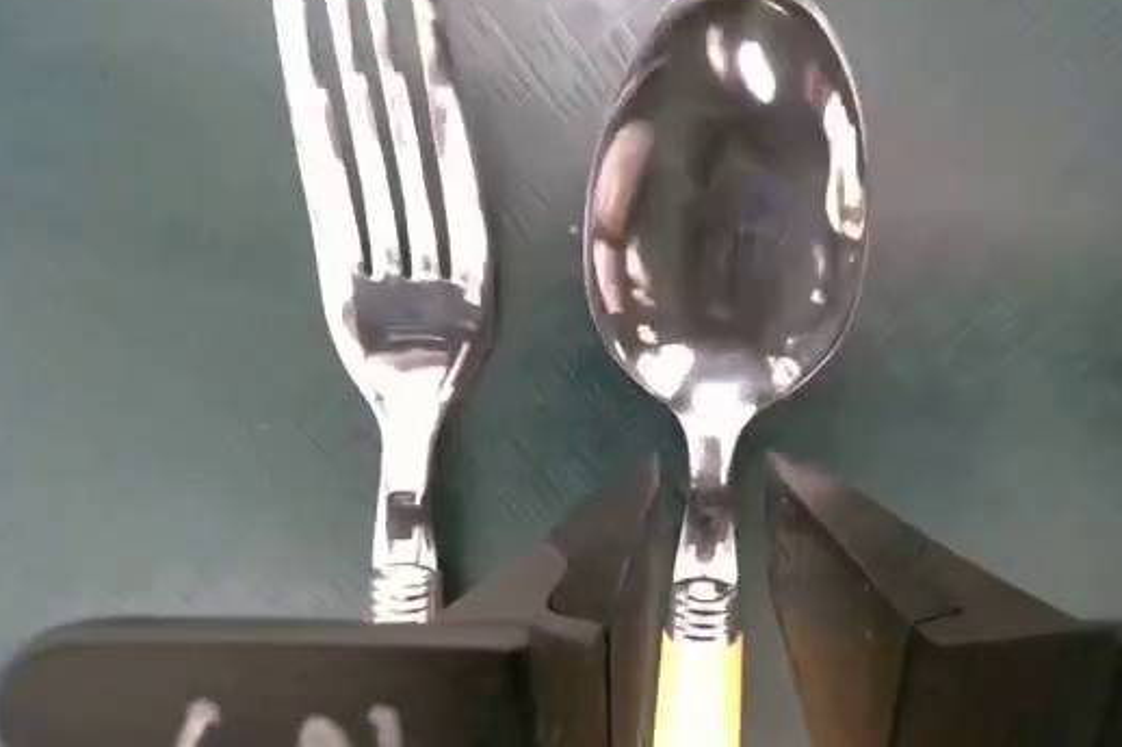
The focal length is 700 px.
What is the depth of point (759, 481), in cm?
11.9
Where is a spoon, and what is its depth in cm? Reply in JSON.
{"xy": [726, 226], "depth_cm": 10.3}
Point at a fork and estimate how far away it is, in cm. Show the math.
Position in the image: (408, 312)
Endpoints: (323, 298), (490, 271)
Span in pixels = sqrt((490 - 323)^2 + (298 - 271)^2) = 169 px
Actual span: about 2.7 cm
Distance from the camera = focal length * actual span / span in pixels = 700 * 2.7 / 169 = 11.2 cm
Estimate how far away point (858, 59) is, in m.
0.108
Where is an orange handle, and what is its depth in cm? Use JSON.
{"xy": [702, 663], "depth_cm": 10.9}
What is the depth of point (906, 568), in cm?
6.7
